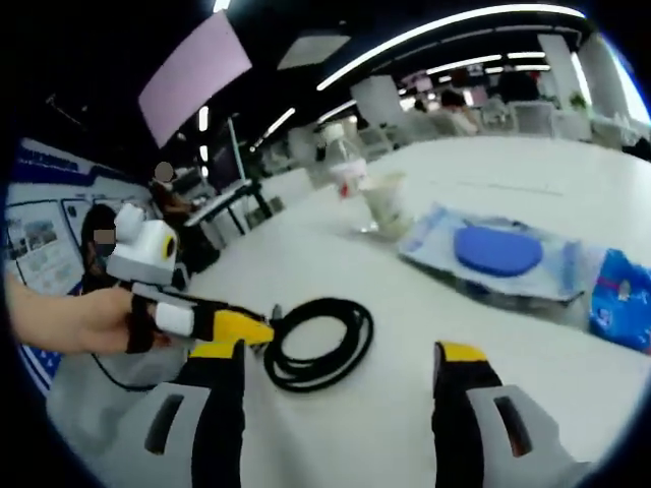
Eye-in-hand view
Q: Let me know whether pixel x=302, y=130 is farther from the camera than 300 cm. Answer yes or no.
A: yes
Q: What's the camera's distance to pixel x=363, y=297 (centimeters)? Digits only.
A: 22.3
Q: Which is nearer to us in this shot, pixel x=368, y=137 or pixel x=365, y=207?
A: pixel x=365, y=207
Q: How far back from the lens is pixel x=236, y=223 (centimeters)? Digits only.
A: 163.1
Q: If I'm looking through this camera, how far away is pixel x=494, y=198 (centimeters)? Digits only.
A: 27.6
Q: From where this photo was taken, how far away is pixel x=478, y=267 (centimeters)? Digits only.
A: 17.2
